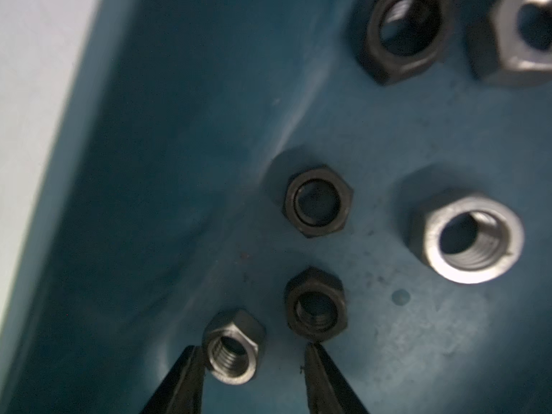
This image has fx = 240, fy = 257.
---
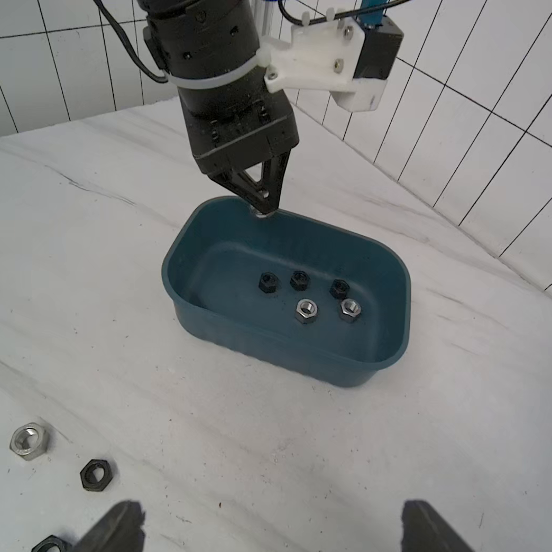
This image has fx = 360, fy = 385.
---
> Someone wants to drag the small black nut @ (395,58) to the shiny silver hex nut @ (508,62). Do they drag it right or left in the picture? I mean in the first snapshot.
right
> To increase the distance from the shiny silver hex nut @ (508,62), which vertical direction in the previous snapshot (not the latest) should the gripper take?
down
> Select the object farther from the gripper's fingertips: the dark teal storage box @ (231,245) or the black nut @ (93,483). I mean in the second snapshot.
the dark teal storage box
